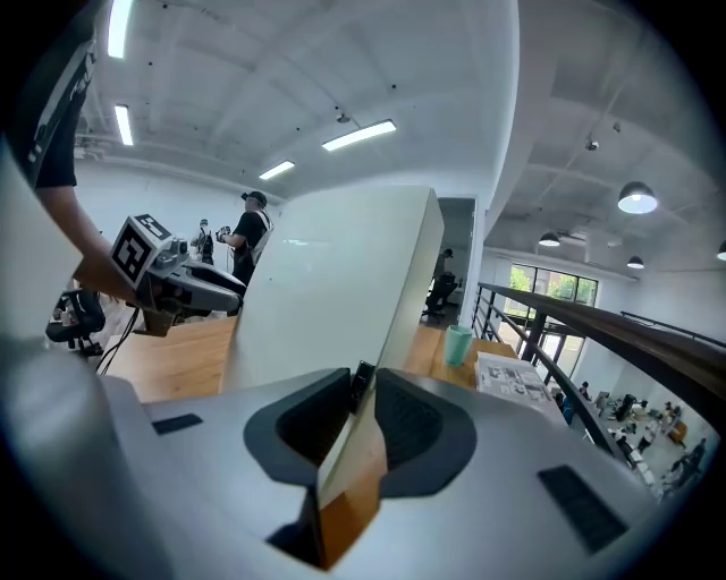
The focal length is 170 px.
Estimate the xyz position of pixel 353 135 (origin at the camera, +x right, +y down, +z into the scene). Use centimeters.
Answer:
(-12.7, -208.8, 190.4)

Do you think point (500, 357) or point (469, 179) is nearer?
point (500, 357)

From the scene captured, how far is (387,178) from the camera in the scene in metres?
2.98

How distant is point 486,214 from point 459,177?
0.76 meters

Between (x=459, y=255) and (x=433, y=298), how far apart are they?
239.7cm

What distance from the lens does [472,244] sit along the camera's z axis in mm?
2373

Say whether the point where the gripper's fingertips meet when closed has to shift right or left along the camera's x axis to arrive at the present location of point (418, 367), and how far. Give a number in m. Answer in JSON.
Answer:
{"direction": "right", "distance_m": 0.156}

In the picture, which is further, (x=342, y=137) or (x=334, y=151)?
(x=334, y=151)

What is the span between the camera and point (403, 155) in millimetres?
2735

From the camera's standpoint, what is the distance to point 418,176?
2.69 meters

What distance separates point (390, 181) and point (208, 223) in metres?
4.61

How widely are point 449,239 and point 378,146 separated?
336.1 centimetres

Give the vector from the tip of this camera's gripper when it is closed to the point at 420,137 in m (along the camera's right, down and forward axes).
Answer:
(1.062, -2.775, 2.342)

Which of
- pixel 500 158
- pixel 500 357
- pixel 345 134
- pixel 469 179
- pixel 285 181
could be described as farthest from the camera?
pixel 285 181

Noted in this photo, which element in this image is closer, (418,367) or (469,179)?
(418,367)

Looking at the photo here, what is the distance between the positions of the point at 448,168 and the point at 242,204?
5179 millimetres

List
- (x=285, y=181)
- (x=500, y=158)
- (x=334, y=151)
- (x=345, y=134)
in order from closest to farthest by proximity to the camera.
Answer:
(x=500, y=158) → (x=345, y=134) → (x=334, y=151) → (x=285, y=181)

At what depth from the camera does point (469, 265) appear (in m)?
2.45

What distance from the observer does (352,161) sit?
10.921 ft

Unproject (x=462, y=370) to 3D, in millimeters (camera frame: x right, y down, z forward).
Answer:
(274, 234, 402)

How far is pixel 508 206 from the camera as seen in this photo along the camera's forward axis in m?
3.57

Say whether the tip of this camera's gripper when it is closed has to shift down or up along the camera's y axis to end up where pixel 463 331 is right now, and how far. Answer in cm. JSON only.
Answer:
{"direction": "down", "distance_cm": 7.8}

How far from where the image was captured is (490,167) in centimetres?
203.0

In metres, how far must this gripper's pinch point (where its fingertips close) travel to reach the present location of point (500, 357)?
0.53

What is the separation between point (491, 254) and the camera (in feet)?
14.82

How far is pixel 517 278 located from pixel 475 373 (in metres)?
6.11

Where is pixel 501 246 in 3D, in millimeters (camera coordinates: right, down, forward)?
(4094, -1171, 4137)
